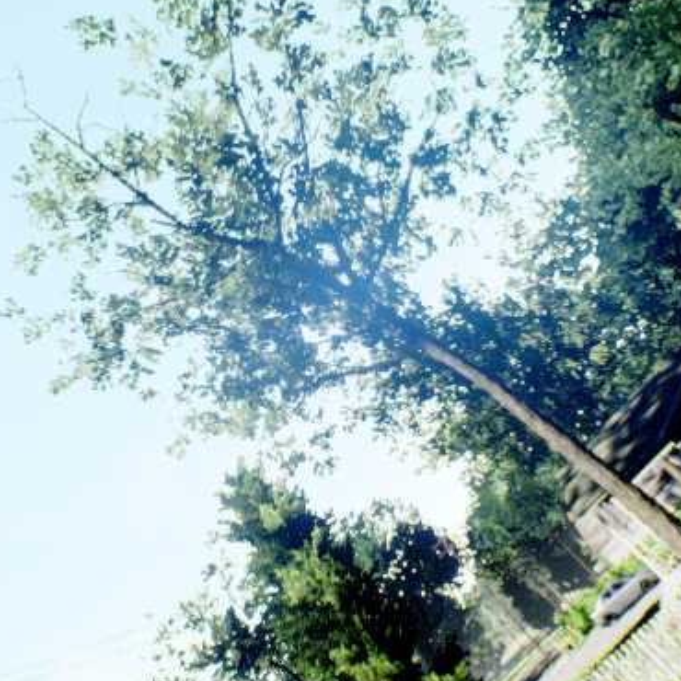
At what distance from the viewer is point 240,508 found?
2724 cm

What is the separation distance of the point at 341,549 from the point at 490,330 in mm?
11442

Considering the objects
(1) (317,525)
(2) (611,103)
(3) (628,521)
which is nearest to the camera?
(1) (317,525)

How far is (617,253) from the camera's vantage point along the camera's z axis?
34.2 metres

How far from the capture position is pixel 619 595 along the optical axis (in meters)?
36.6

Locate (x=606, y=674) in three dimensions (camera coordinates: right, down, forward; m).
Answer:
(6.41, 8.14, 14.91)

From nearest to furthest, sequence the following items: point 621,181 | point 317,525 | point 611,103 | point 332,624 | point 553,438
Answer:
1. point 553,438
2. point 332,624
3. point 317,525
4. point 621,181
5. point 611,103

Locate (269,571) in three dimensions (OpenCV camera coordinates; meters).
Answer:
(-3.25, 10.20, 25.97)

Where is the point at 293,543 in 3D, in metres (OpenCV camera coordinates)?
(-2.23, 9.13, 26.49)

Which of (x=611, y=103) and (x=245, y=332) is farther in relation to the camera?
(x=611, y=103)

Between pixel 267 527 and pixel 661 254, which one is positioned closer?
pixel 267 527

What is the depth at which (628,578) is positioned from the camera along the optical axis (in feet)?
120

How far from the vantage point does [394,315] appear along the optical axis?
1930 centimetres

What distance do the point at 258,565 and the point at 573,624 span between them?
30551 millimetres

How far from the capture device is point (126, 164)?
18.4 meters

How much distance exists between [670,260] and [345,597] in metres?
27.8

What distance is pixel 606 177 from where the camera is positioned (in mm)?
29854

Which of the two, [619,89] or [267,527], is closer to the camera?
[267,527]

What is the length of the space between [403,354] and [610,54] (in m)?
23.3

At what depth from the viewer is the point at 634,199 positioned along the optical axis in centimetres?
3033

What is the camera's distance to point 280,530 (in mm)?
26567

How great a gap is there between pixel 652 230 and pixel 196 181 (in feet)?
80.6

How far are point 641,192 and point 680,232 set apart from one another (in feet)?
18.4
